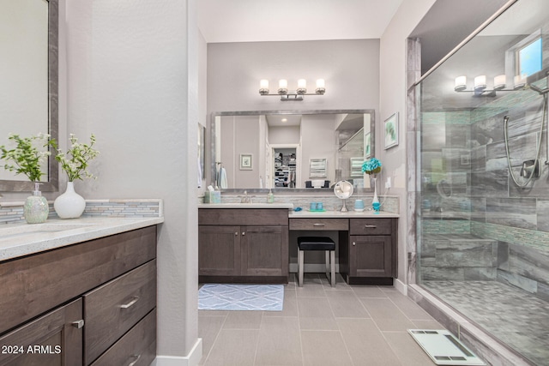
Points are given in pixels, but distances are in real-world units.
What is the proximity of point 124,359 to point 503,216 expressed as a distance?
10.8ft

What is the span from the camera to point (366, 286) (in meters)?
2.82

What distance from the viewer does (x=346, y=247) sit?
2.88 meters

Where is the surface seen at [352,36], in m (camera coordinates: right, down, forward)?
(0.97, -1.83, 3.29)

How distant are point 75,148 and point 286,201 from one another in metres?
2.38

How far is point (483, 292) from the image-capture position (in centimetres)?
238

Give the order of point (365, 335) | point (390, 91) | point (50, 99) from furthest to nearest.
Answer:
point (390, 91)
point (365, 335)
point (50, 99)

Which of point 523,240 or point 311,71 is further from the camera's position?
point 311,71

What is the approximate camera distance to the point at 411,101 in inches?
102

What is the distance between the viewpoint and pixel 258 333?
1.89 metres

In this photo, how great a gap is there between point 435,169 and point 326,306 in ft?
5.63

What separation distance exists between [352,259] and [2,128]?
111 inches

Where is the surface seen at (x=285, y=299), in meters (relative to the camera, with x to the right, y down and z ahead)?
(0.10, 1.10, 2.49)

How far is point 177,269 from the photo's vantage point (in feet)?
4.72

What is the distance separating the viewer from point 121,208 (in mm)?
1449

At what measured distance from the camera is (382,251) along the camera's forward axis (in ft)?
9.16

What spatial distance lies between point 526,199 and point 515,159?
0.37m

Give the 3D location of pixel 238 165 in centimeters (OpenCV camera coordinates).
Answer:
(-47, -23, 342)

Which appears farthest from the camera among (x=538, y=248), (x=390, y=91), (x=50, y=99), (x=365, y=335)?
(x=390, y=91)

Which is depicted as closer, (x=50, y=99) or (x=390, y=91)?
(x=50, y=99)

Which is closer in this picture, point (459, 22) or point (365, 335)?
point (365, 335)

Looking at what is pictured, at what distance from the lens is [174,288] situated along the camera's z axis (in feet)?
4.71

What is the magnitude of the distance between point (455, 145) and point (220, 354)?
2.88 meters
